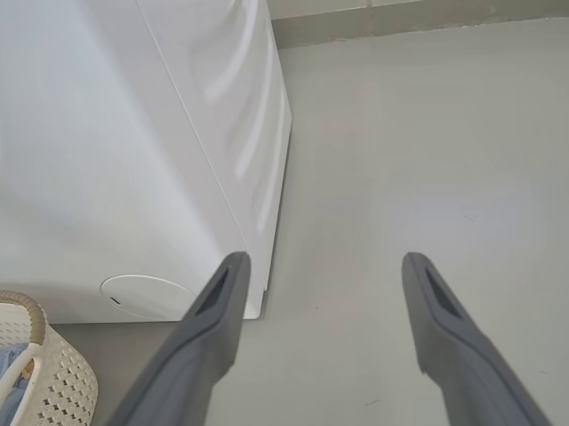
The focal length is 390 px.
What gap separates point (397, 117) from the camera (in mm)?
676

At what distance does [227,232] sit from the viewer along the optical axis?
361 mm

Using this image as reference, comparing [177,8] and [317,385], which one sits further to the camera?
[317,385]

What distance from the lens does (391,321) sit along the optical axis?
0.431 m

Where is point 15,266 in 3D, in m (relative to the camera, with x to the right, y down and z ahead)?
(-0.263, 0.052, 0.394)

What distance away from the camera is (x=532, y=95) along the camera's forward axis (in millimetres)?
642

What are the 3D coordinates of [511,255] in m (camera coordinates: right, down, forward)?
(0.272, 0.052, 0.451)

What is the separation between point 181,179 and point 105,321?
0.285m

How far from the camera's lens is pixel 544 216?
477 millimetres

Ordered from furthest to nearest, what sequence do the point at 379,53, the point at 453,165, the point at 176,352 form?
the point at 379,53, the point at 453,165, the point at 176,352

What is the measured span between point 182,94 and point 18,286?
301 mm

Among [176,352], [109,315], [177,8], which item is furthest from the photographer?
[109,315]

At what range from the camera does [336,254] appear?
0.507 meters

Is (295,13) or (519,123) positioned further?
(295,13)

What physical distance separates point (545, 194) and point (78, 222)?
54.7cm

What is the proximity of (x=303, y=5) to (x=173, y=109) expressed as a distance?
767 mm

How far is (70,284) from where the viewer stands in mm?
411

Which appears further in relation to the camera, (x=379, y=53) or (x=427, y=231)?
(x=379, y=53)

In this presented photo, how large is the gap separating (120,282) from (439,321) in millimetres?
377

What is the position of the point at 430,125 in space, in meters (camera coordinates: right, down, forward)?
(0.247, -0.149, 0.643)

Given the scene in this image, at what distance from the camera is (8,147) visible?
268 millimetres

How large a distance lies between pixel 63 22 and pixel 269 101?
0.361 m

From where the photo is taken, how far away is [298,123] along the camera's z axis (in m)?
0.715
